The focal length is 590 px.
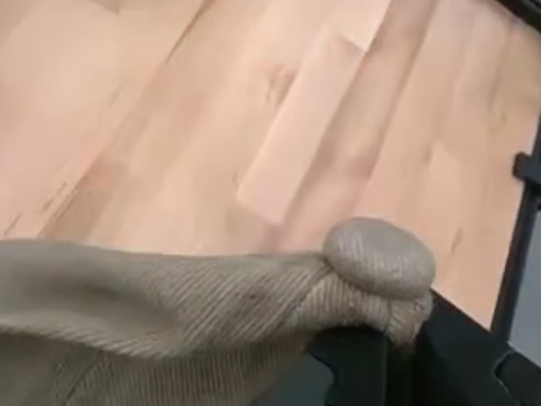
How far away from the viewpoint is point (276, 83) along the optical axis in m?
0.484

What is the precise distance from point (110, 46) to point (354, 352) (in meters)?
0.414

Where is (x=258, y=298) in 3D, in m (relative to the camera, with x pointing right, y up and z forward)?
(-0.002, -0.016, 0.098)

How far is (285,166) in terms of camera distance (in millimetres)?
463

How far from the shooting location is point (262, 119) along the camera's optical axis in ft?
1.538

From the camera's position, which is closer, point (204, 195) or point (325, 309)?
point (325, 309)

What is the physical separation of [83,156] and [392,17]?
31.8 cm

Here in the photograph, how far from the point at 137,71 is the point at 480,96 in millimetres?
329

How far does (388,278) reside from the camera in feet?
0.301

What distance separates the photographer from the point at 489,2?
2.019ft

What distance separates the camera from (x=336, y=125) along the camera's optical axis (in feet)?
1.616

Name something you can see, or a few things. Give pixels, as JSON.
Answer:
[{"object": "tan hat", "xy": [101, 329]}]

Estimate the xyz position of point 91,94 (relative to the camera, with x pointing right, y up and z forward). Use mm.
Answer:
(-124, 76, 427)

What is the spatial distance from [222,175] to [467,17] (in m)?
0.337

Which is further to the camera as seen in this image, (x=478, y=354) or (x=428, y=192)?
(x=428, y=192)

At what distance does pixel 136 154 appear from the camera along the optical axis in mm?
425

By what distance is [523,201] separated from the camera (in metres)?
0.545

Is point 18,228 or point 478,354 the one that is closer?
point 478,354
